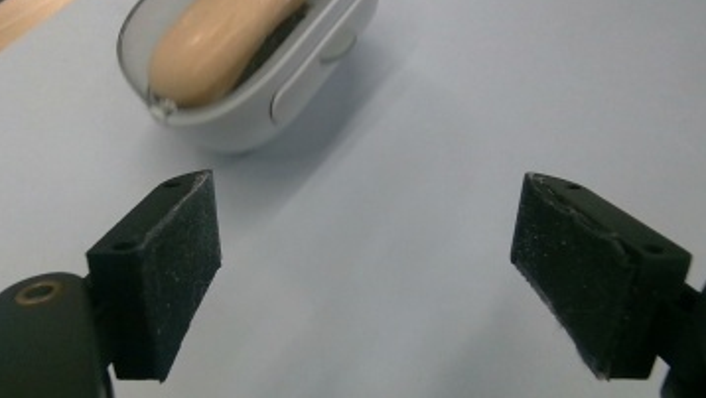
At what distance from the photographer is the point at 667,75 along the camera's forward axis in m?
0.240

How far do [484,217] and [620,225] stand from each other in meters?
0.128

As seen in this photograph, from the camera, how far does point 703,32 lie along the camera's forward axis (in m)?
0.251

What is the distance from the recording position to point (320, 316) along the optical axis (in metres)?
0.193

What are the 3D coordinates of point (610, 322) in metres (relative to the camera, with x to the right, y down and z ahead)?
(0.047, 0.022, 0.078)

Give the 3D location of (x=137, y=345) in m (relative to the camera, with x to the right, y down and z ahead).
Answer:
(-0.039, 0.026, 0.074)

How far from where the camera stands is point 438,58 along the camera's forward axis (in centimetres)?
24.4

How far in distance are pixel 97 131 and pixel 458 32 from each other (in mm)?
211

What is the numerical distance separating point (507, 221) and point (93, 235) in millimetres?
204

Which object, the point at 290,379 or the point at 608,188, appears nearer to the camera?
the point at 290,379

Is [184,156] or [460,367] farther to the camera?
[184,156]

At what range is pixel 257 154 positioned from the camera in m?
0.223

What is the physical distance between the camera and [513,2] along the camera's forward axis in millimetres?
259

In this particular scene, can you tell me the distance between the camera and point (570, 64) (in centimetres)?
24.3

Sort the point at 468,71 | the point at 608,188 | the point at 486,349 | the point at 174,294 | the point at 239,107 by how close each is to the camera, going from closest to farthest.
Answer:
the point at 174,294
the point at 239,107
the point at 486,349
the point at 608,188
the point at 468,71

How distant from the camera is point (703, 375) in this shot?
6.7 centimetres

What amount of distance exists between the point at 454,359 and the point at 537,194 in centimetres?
11.3
